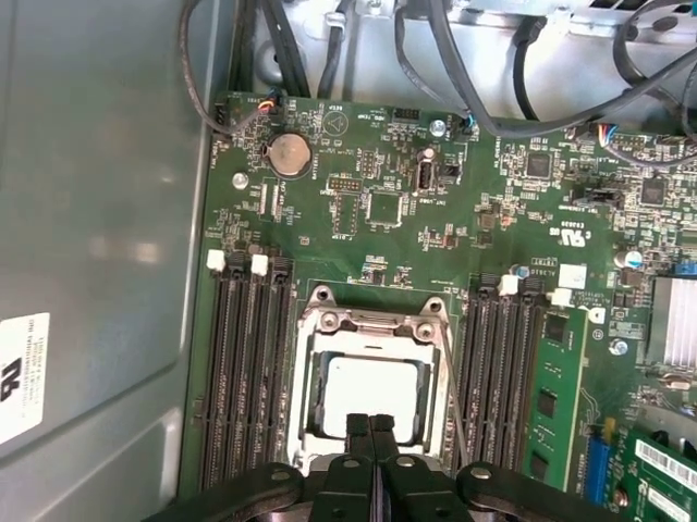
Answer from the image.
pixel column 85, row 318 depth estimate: 13 centimetres
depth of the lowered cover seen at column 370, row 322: 21 centimetres
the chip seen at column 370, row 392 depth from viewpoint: 21 centimetres
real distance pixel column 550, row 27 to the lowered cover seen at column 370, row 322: 18 centimetres
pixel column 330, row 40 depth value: 23 centimetres
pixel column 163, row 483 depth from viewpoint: 21 centimetres
